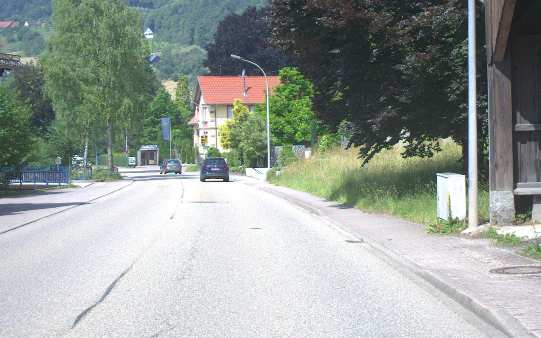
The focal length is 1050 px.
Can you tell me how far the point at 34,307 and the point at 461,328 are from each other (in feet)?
13.7

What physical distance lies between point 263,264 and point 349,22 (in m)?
10.5

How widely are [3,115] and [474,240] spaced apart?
36.5 m

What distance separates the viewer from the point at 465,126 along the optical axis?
23.6 metres

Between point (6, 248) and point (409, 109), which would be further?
point (409, 109)

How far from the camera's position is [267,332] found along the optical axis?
8.93 meters

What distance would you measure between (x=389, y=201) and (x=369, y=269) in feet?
36.3

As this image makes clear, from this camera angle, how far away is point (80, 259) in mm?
15178

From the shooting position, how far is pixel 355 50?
915 inches

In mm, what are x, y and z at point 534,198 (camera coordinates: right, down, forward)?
(4454, 491, 17630)

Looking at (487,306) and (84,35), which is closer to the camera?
(487,306)

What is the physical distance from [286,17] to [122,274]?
1334cm

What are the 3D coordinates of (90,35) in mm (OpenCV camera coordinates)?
(-12951, -9566, 75414)

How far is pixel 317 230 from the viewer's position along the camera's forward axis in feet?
68.7

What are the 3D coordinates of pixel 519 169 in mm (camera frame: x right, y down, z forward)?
(4112, 7, 17239)

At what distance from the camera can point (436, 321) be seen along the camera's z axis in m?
9.56

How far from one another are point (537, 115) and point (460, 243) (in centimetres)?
275

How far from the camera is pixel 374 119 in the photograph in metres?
24.4

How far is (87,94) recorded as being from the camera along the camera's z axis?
7606cm

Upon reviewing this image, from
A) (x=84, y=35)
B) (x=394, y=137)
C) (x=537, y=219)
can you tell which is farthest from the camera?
(x=84, y=35)

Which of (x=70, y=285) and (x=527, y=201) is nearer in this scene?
(x=70, y=285)

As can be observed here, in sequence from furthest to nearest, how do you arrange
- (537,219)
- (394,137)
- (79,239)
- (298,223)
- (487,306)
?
(394,137) → (298,223) → (79,239) → (537,219) → (487,306)

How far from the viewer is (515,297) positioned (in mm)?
10309
